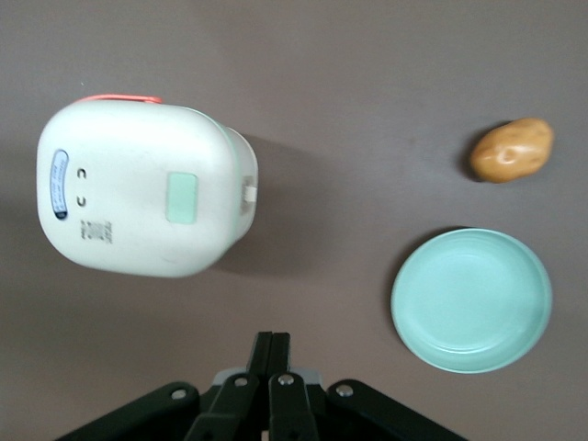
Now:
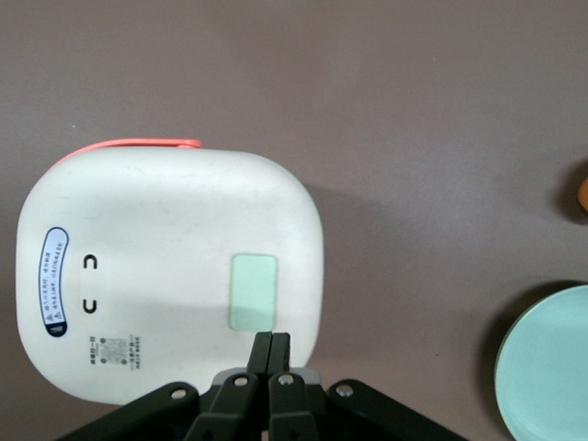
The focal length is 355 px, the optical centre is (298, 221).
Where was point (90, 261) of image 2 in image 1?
[81, 173]
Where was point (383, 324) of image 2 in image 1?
[313, 251]
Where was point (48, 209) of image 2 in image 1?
[55, 137]
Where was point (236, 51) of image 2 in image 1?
[207, 27]
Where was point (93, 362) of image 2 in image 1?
[83, 237]
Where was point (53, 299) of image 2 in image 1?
[59, 196]
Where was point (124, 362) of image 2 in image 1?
[102, 238]
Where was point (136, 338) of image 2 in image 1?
[109, 223]
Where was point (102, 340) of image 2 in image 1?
[88, 223]
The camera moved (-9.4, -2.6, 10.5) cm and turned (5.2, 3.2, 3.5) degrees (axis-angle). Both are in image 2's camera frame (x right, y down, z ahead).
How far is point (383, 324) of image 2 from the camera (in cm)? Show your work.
In image 1: (313, 251)
Lens distortion: small
Corrected for the turn = (313, 251) rotated by (-5.2, -3.2, -3.5) degrees = (296, 283)
Shift in x = 296 - 383 = -87 px
Pixels from centre = 296 - 298 = -2 px
Depth = (focal length × move right - pixels from centre × move ahead) / shift = (355 × (-9.4) - (-2) × 10.5) / (-87) = (-3337 - (-21)) / (-87) = -3316 / (-87) = 38.1 cm
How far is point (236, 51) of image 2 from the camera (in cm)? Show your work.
In image 1: (207, 27)
Lens distortion: small
Corrected for the turn = (207, 27) rotated by (-5.2, -3.2, -3.5) degrees = (180, 70)
Shift in x = 180 - 236 = -56 px
Pixels from centre = 180 - 298 = -118 px
Depth = (focal length × move right - pixels from centre × move ahead) / shift = (355 × (-9.4) - (-118) × 10.5) / (-56) = (-3337 - (-1239)) / (-56) = -2098 / (-56) = 37.5 cm
